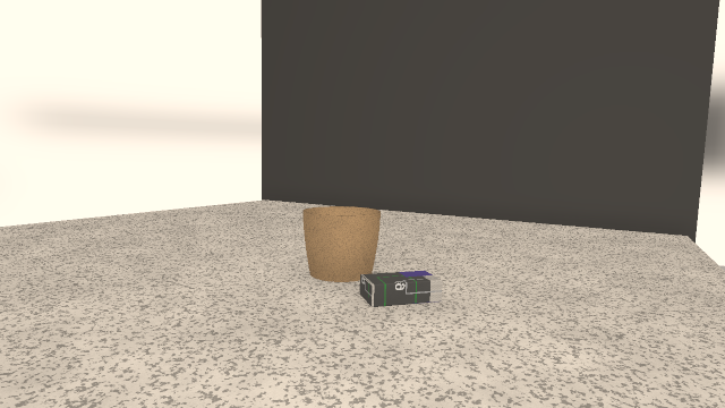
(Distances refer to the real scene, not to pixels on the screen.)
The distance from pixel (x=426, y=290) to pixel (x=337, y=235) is 0.10m.
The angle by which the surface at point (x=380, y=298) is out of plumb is 0°.
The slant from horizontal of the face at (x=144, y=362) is 0°.
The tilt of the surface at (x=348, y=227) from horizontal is 87°.
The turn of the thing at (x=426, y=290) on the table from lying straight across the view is 17°.
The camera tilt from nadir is 84°.
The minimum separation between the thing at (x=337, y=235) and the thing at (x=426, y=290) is 0.04m.
